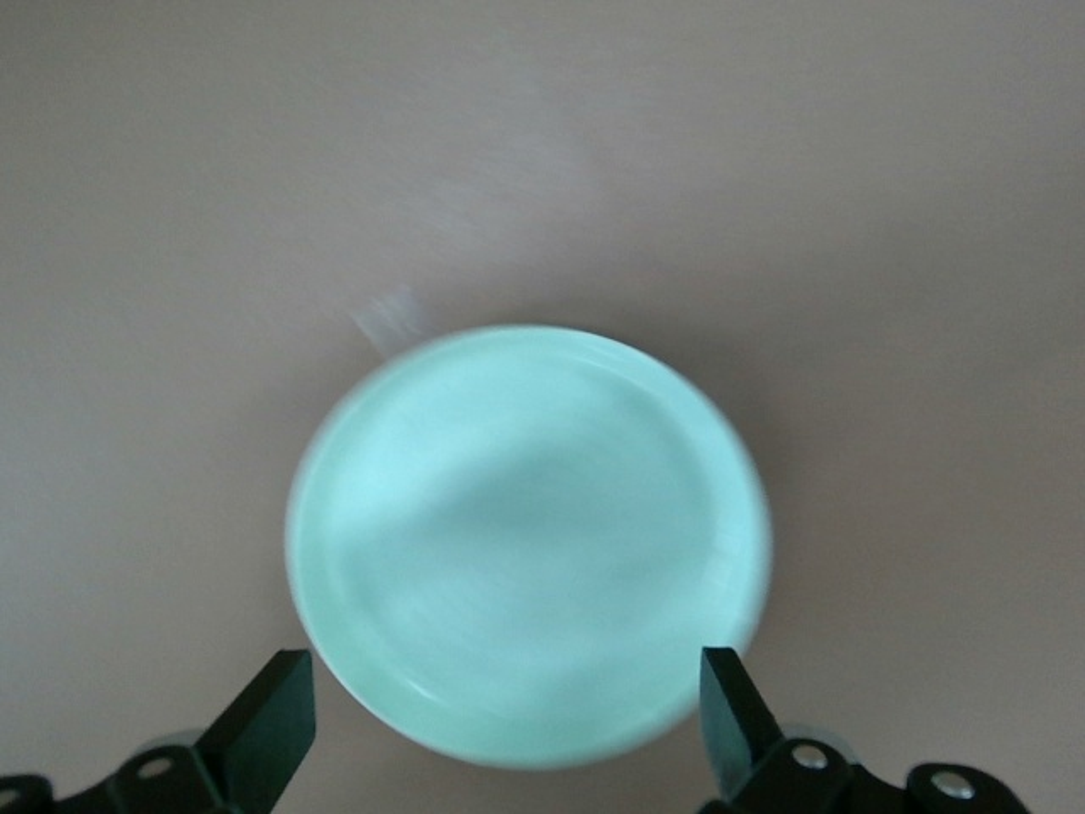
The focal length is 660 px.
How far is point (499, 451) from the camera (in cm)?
26.1
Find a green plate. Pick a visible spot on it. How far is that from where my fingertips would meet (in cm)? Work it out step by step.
Where the fingertips would meet: pixel (506, 662), depth ≈ 16.4 cm
Green plate: pixel (528, 546), depth ≈ 27.3 cm
Forward = object depth − fingertip depth = 27.3 − 16.4 = 10.9 cm
Right of the fingertips ≈ 0.2 cm
Down from the fingertips ≈ -0.7 cm
Distance = √(forward² + right² + down²) = √(10.9² + 0.2² + (-0.7)²) = 10.9 cm
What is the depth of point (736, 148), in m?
0.24
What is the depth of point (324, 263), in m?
0.25
